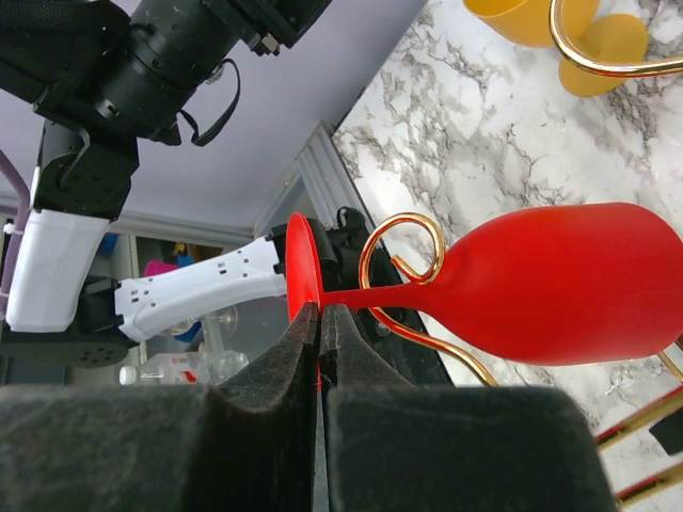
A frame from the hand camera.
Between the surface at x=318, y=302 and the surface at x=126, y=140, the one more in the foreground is the surface at x=318, y=302.
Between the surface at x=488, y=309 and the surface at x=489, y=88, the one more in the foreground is the surface at x=488, y=309.
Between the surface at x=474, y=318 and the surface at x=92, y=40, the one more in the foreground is the surface at x=474, y=318.
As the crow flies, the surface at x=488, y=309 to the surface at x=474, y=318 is 0.7 cm.
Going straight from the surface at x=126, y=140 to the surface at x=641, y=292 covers 32.3 cm.
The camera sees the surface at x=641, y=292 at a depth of 17.1 cm.
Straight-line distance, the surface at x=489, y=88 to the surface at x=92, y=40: 39.7 cm.
